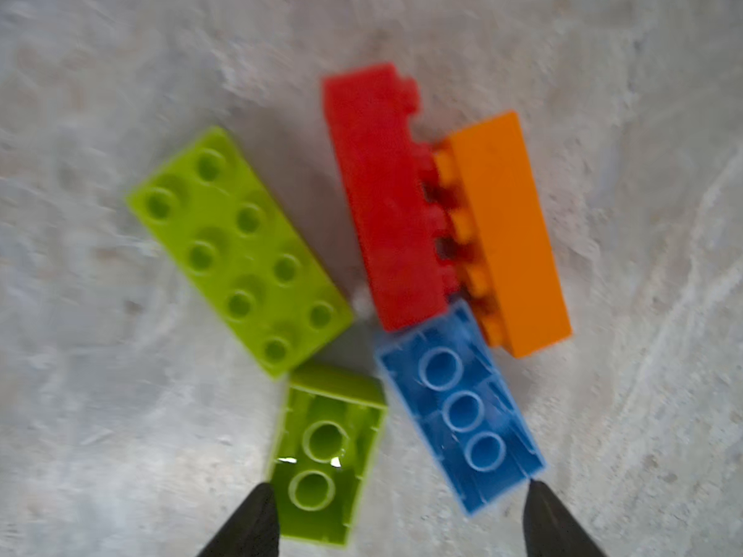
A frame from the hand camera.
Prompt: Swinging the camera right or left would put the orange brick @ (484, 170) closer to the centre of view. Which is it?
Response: Right.

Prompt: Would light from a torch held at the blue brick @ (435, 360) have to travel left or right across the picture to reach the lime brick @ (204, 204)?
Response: Left.

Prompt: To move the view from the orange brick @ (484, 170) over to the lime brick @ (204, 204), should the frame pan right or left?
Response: Left.

